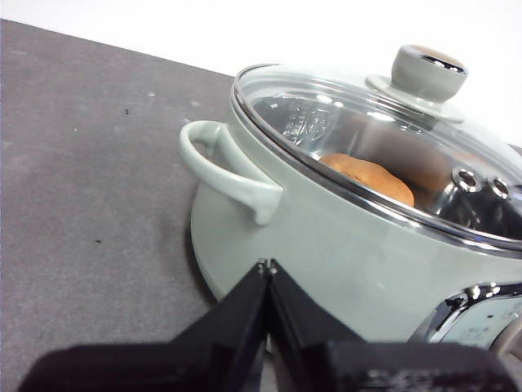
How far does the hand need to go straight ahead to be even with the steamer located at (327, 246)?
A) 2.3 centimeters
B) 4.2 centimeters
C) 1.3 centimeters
B) 4.2 centimeters
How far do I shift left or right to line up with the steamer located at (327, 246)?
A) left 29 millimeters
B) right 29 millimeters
B) right 29 millimeters
